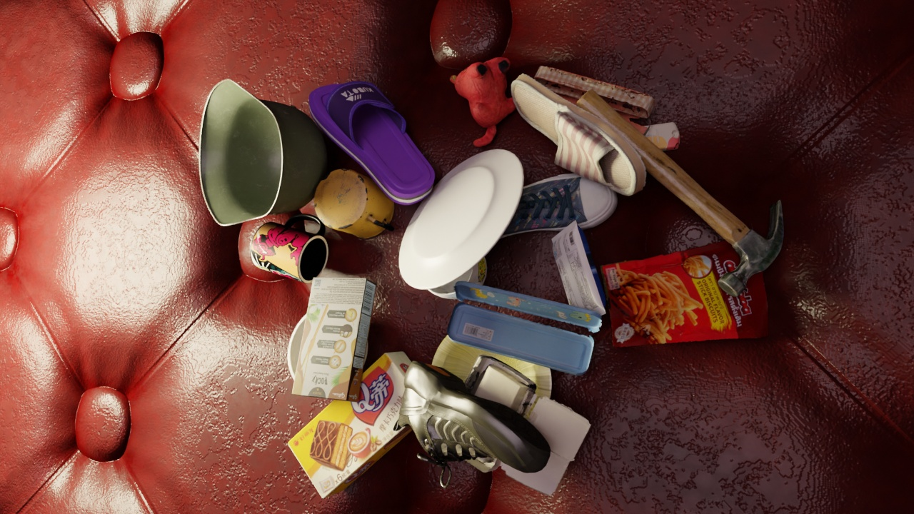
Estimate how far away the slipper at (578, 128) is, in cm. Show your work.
Edges: (511, 94), (646, 175)
Real size parallel to the image plane ≈ 21.8 cm
Size in the image = √((646 − 511)² + (175 − 94)²) = 157 px
Focal length ≈ 660 px
Distance from the camera = focal length × real size ÷ size in the image = 660 × 21.8 ÷ 157 = 91.6 cm
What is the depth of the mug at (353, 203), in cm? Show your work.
Edges: (312, 203), (394, 203)
Real size parallel to the image plane ≈ 13.0 cm
Size in the image = 394 − 312 = 82 px
Distance from the camera = focal length × real size ÷ size in the image = 660 × 13.0 ÷ 82 = 104.6 cm
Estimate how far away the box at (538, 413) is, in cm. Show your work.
Edges: (465, 382), (574, 458)
Real size parallel to the image plane ≈ 18.5 cm
Size in the image = √((574 − 465)² + (458 − 382)²) = 133 px
Distance from the camera = focal length × real size ÷ size in the image = 660 × 18.5 ÷ 133 = 91.8 cm
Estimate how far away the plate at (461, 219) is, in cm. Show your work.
Edges: (515, 154), (409, 286)
Real size parallel to the image plane ≈ 24.5 cm
Size in the image = √((515 − 409)² + (286 − 154)²) = 169 px
Distance from the camera = focal length × real size ÷ size in the image = 660 × 24.5 ÷ 169 = 95.7 cm
